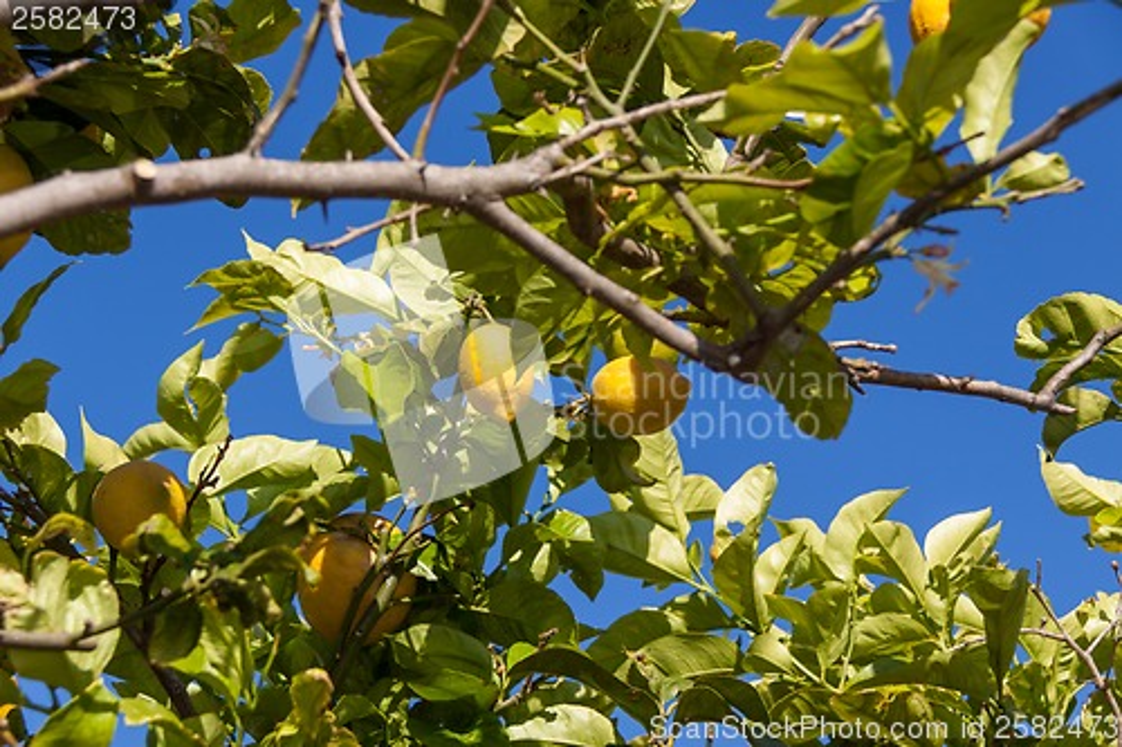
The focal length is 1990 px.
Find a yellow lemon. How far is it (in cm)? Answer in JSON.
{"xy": [346, 579], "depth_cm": 133.1}
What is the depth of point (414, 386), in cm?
133.0
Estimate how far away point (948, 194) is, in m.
0.922
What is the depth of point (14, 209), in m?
0.854
